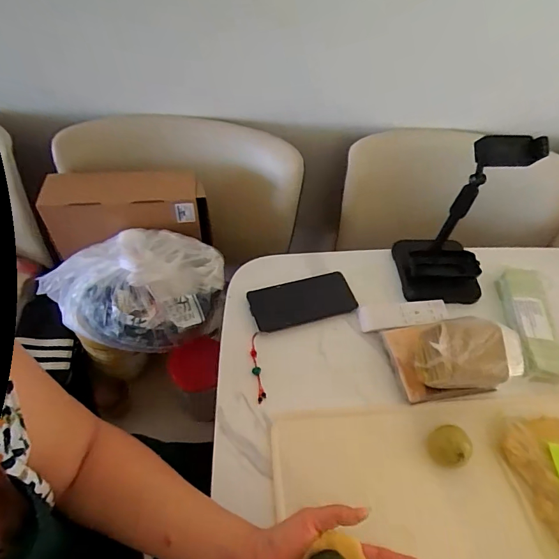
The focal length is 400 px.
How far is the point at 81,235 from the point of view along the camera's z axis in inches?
27.39

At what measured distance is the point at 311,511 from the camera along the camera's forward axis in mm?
383

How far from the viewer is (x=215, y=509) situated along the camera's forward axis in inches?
15.85

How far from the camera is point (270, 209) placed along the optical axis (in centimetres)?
76.6

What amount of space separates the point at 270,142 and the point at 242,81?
0.108m

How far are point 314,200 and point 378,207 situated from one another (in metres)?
0.134

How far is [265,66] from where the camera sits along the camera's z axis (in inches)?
23.16

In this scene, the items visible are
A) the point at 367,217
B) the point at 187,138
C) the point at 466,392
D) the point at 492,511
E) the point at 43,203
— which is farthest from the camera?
the point at 367,217

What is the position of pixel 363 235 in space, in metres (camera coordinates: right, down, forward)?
(0.181, -0.096, 0.864)

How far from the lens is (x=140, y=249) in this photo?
571 millimetres

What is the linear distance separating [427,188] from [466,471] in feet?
1.688

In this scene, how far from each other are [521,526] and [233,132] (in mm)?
712

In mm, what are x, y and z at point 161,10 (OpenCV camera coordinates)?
(-136, -309, 461)

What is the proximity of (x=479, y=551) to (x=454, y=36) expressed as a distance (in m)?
0.685

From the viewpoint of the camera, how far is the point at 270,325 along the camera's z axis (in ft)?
1.931

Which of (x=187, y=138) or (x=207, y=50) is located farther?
(x=187, y=138)

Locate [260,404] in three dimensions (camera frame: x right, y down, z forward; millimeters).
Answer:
(-25, 165, 526)

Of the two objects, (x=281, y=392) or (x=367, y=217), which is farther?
(x=367, y=217)

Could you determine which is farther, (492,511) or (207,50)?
(207,50)

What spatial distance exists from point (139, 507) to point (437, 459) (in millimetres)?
341

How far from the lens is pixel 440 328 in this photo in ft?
1.624

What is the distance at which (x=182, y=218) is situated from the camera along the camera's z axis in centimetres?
69.0

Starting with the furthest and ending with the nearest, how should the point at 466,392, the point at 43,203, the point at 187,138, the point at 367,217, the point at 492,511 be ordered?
1. the point at 367,217
2. the point at 187,138
3. the point at 43,203
4. the point at 466,392
5. the point at 492,511
